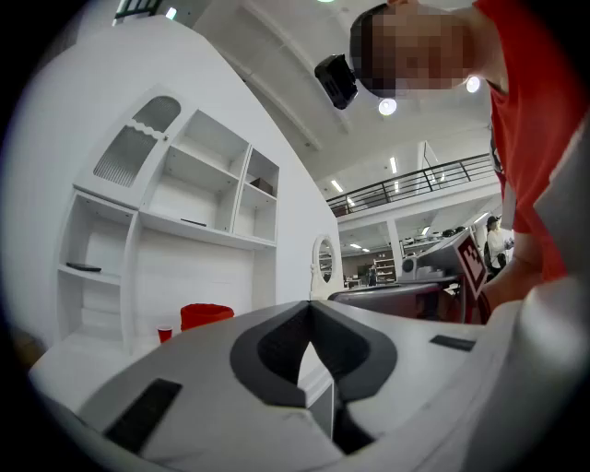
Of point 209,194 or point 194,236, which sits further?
point 209,194

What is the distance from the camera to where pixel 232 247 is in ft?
2.77

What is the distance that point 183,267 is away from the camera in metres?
0.59

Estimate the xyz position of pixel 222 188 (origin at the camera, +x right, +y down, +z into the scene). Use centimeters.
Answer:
(-45.8, -27.9, 74.6)

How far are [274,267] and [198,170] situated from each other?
2.208ft

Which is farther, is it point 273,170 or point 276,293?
point 273,170

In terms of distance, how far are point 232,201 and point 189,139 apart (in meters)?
0.53

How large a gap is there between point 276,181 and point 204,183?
0.47 meters

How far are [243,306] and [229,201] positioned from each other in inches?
26.27

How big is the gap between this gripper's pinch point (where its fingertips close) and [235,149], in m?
1.01

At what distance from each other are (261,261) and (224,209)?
0.39m

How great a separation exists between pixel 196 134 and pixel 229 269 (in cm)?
85.8

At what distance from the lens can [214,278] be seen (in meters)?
0.71

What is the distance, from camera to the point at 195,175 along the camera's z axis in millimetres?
606

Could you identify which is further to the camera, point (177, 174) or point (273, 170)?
point (273, 170)

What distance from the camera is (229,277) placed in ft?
2.59

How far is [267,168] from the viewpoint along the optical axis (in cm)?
96.6

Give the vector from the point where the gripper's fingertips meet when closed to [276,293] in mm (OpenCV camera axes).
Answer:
(-144, 288, 661)

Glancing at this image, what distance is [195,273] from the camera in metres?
0.64

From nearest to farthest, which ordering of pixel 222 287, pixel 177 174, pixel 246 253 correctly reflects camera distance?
pixel 177 174 < pixel 222 287 < pixel 246 253

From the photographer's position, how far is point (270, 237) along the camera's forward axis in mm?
840

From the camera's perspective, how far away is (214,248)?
0.75 m

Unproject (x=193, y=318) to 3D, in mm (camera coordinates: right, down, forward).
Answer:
(-322, 253, 324)

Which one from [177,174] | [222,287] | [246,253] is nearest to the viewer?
[177,174]

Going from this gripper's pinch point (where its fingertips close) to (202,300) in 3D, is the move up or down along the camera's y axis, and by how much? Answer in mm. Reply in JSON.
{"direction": "down", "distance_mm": 302}

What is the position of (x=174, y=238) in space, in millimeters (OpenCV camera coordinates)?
(-642, 16, 576)
